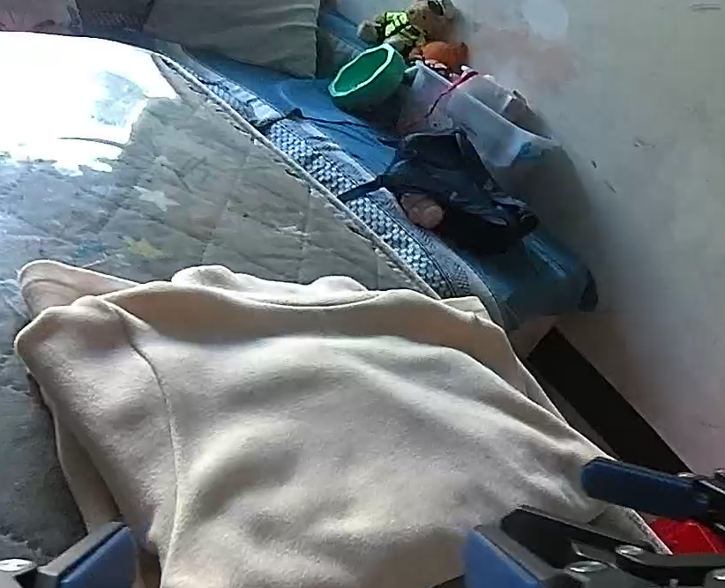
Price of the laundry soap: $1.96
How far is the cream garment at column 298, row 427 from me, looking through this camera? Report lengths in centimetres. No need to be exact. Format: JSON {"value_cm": 23}
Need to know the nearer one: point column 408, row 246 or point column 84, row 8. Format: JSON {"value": "point column 408, row 246"}
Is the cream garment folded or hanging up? It is folded, lying on the bed.
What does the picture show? A cream garment lies on a bed in front of gripper jaws, with toys, a green bowl and a dark bag near the wall.
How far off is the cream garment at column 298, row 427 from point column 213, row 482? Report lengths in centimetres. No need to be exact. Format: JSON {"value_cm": 5}
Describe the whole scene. A cream fleece-like garment rests on a grey quilted surface with star shapes, and bright light falls on the far left. Behind it, on blue fabric along a pale wall, are a dark bag, a clear plastic container, a green bowl and stuffed toys. Black and blue gripper parts show along the bottom edge.
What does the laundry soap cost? $1.96
